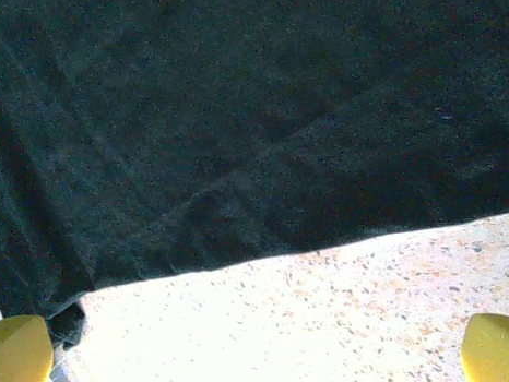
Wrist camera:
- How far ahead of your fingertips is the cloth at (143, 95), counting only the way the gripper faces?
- 13.0 centimetres
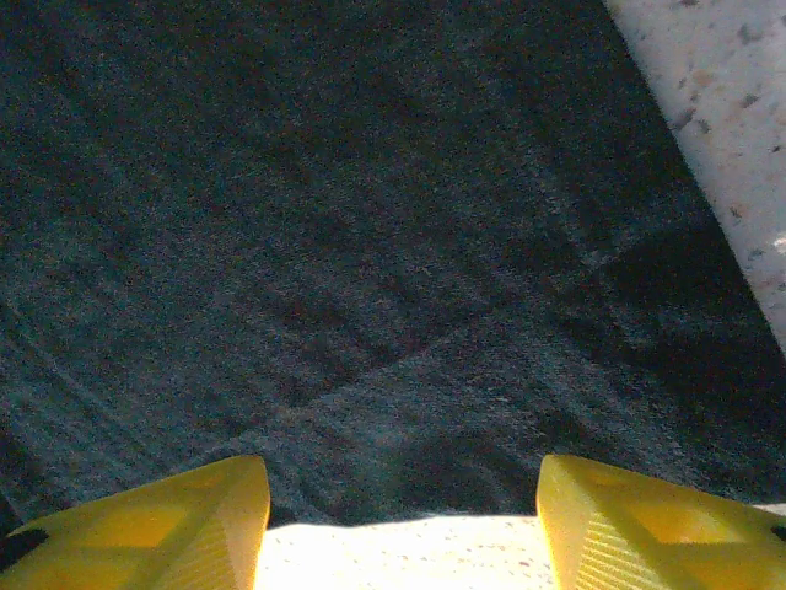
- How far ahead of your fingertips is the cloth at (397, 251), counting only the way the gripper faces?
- 3.0 centimetres
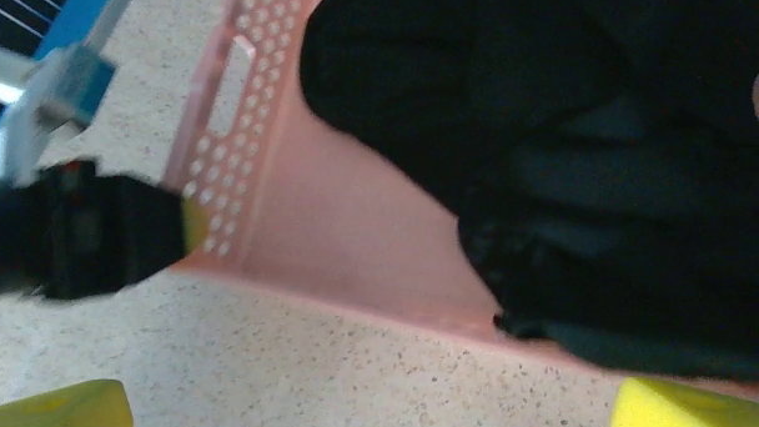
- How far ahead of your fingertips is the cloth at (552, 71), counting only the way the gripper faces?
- 19.2 centimetres
